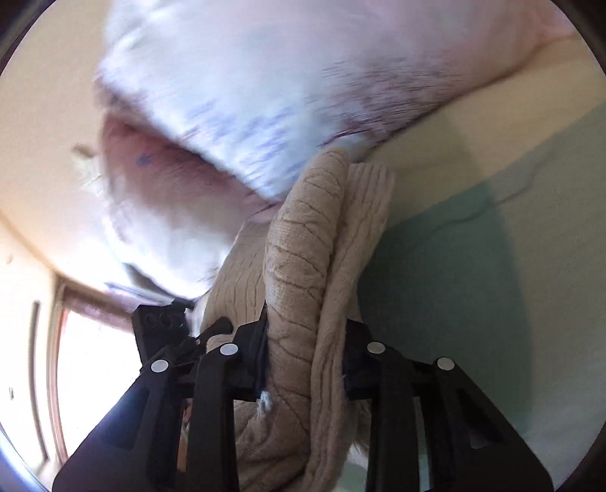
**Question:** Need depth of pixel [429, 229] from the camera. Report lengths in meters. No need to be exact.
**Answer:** 0.15 meters

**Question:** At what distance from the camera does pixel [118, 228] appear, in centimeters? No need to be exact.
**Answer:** 36 centimeters

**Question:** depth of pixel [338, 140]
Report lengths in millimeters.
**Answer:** 202 millimeters

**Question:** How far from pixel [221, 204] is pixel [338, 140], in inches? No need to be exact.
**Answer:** 8 inches

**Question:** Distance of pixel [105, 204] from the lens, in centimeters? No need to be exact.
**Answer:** 32 centimeters

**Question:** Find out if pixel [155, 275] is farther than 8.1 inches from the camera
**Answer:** yes

